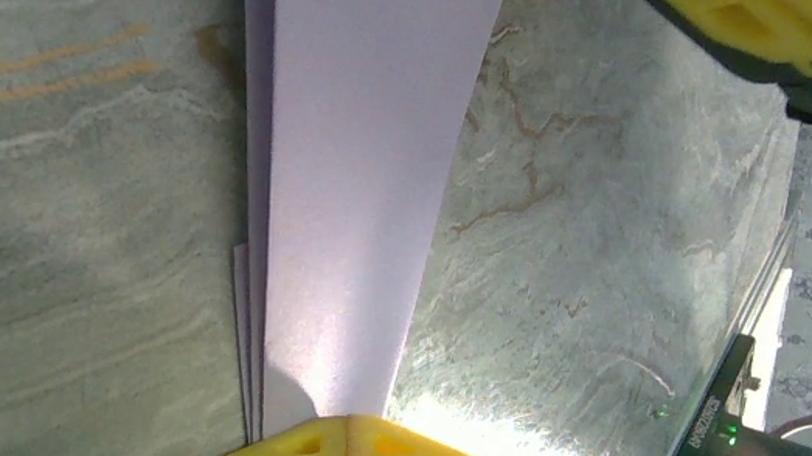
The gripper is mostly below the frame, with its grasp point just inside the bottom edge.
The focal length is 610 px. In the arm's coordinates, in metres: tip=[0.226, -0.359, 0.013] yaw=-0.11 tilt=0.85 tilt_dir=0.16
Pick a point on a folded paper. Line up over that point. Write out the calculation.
Folded paper: at (357, 131)
Going straight down, the gripper lands at: (326, 443)
Offset right in the picture ≈ 0.006 m
Offset up in the picture ≈ 0.048 m
Picture right, in the arm's axes = (cos(yaw), sin(yaw)) = (cos(-0.11), sin(-0.11)) = (0.994, -0.110)
Picture up, in the arm's axes = (-sin(yaw), cos(yaw)) = (0.110, 0.994)
Move = offset right × picture right + offset up × picture up = 0.006 × (0.994, -0.110) + 0.048 × (0.110, 0.994) = (0.011, 0.047) m
Target = tip + move = (0.226, -0.359) + (0.011, 0.047) = (0.237, -0.312) m
Length of the move = √(0.011² + 0.047²) = 0.048 m
Lined up already (within 0.02 m)? 0.048 ≥ 0.02, so no
